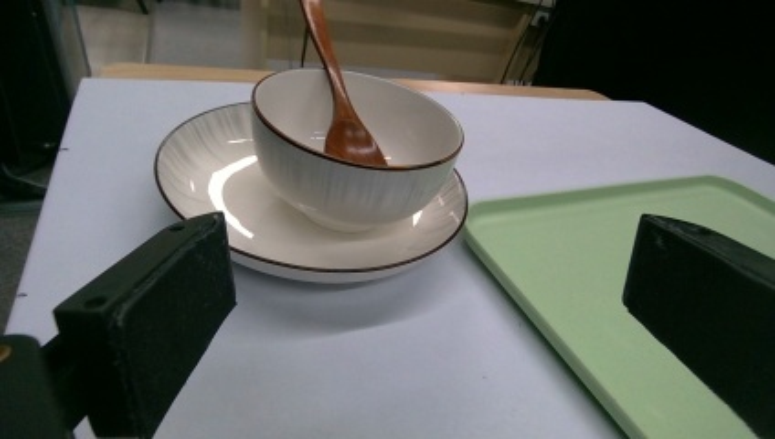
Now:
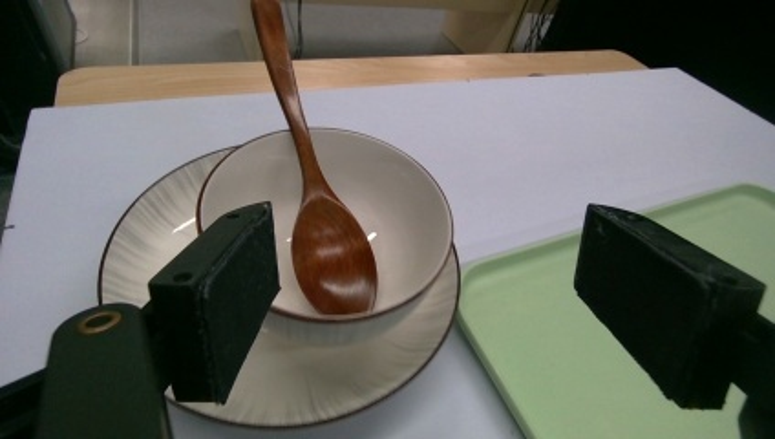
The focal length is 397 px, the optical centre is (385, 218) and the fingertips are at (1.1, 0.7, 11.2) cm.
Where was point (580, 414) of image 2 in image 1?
[583, 315]
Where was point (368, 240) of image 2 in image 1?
[384, 158]
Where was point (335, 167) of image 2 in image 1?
[361, 104]
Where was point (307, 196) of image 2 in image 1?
[337, 116]
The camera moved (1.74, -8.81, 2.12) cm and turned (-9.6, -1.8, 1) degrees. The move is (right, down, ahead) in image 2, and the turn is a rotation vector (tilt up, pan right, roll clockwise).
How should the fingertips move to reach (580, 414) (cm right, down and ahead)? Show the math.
In image 1: (583, 315)
Lens distortion: small
Corrected for the turn = (583, 315) rotated by (9.6, 1.8, -1) degrees = (595, 244)
Parallax in y = 244 - 414 = -170 px
Pixels from centre = 244 - 218 = 26 px
Depth = (focal length * move down - pixels from centre * move ahead) / parallax = (397 * (-8.81) - 26 * 2.12) / (-170) = (-3497.57 - 55.12) / (-170) = -3552.69 / (-170) = 20.9 cm
Right of the camera ~ 10.4 cm
Down from the camera ~ 10.4 cm
Offset = (right, down, depth) - fingertips = (10.4, 10.4, 20.9) - (1.1, 0.7, 11.2) = (9.3, 9.7, 9.7) cm
Between the fingers? no
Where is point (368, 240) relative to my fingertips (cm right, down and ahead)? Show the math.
In image 1: (384, 158)
Lens distortion: small
Corrected for the turn = (384, 158) rotated by (9.6, 1.8, -1) degrees = (395, 87)
Parallax in y = 87 - 240 = -153 px
Pixels from centre = 87 - 218 = -131 px
Depth = (focal length * move down - pixels from centre * move ahead) / parallax = (397 * (-8.81) - (-131) * 2.12) / (-153) = (-3497.57 - (-277.72)) / (-153) = -3219.85 / (-153) = 21.0 cm
Right of the camera = (x - centre x) * depth / focal length = (368 - 385) * 21.0 / 397 = -0.9 cm
Down from the camera = (y - centre y) * depth / focal length = (240 - 218) * 21.0 / 397 = 1.2 cm
Offset = (right, down, depth) - fingertips = (-0.9, 1.2, 21.0) - (1.1, 0.7, 11.2) = (-2.0, 0.5, 9.8) cm
Between the fingers? no
